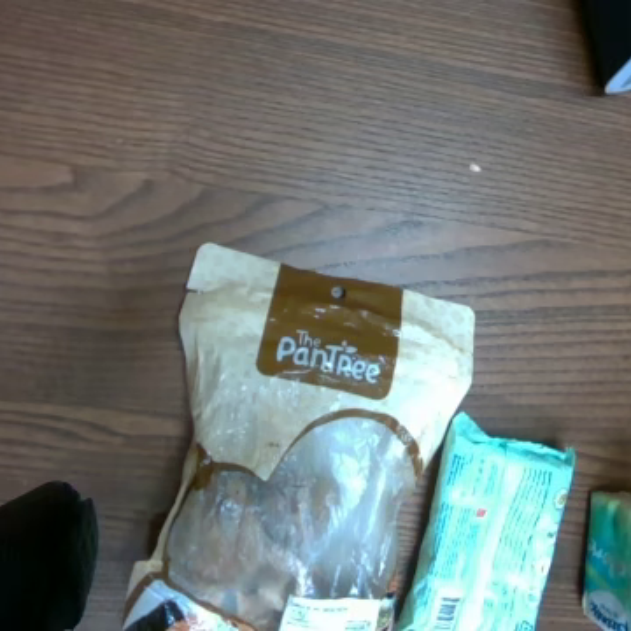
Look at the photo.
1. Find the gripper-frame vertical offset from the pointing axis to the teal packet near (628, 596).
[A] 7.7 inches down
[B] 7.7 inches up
A
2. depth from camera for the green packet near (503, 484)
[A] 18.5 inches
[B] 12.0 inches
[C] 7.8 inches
B
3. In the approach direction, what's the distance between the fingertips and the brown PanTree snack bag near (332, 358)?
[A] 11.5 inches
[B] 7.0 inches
B
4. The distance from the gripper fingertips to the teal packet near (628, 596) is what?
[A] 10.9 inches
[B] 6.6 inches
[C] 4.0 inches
A
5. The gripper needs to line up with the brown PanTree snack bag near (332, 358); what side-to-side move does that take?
0.5 inches to the left.
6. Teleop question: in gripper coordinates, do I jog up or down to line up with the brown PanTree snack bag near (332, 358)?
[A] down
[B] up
A
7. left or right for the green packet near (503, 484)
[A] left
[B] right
B
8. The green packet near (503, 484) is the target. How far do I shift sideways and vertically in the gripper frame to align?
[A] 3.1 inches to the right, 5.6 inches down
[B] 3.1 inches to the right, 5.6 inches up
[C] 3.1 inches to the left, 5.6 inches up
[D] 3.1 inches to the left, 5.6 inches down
A
